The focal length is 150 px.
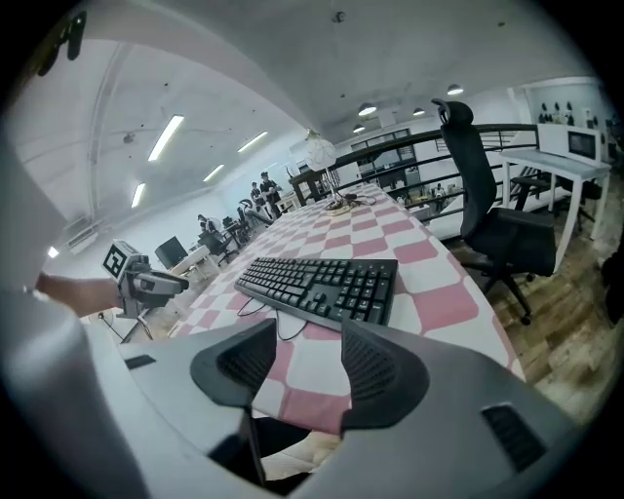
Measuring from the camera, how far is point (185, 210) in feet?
16.774

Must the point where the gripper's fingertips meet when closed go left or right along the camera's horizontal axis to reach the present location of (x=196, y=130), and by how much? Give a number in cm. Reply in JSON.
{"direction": "left", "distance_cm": 301.1}

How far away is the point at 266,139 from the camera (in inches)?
197.96

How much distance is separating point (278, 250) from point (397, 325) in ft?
1.611

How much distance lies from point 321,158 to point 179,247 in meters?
3.322

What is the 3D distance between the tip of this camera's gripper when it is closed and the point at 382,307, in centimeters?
13.6

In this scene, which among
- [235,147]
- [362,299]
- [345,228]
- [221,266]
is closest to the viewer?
[362,299]

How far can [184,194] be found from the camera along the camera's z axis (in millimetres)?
5084

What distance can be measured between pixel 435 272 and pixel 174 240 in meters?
3.656

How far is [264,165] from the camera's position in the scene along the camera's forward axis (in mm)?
5520

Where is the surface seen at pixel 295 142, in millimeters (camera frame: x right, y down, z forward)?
(-550, -4083, 5013)

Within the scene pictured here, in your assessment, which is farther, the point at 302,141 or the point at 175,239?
the point at 302,141

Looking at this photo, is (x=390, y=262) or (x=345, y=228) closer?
(x=390, y=262)

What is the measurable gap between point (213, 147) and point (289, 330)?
21.159ft

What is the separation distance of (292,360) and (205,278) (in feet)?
14.645

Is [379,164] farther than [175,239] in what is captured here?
Yes

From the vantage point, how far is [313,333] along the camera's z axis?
0.713 ft

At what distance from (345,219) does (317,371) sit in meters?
0.521

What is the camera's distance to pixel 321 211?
849 mm

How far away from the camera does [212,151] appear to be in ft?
14.215

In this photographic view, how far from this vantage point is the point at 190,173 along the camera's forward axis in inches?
185.12

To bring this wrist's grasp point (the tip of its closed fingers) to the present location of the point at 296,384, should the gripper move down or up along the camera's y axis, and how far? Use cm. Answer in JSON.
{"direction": "down", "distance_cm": 13.0}

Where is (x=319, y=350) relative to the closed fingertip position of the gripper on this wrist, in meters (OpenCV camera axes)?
(0.020, 0.097, 0.083)

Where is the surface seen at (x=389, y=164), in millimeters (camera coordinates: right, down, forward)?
(4585, -4823, 7245)

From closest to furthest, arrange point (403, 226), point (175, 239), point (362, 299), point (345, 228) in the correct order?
point (362, 299) → point (403, 226) → point (345, 228) → point (175, 239)

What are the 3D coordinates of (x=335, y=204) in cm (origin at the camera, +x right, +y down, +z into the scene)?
(12.6, -21.3, 69.9)

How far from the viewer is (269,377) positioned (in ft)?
0.568
